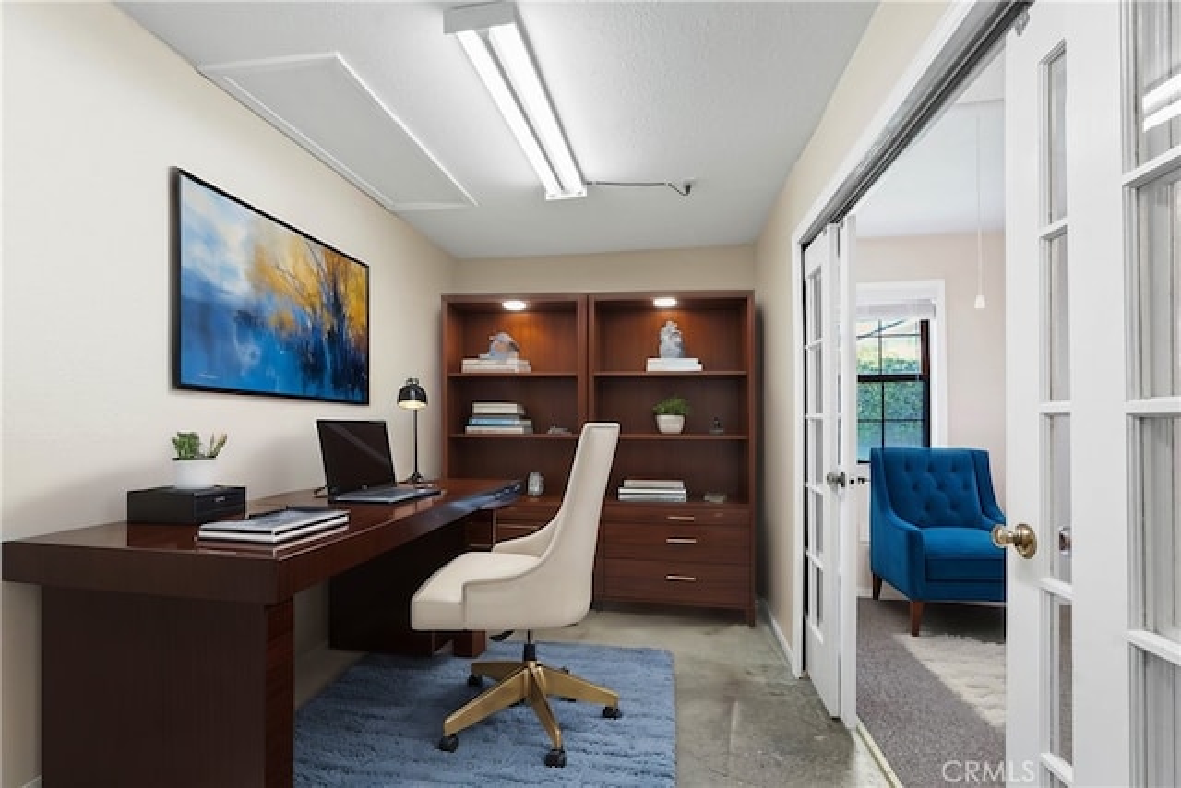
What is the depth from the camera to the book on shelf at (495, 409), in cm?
386.5
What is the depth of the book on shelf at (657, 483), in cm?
364.7
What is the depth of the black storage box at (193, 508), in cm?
172.5
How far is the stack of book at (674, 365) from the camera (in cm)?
366.2
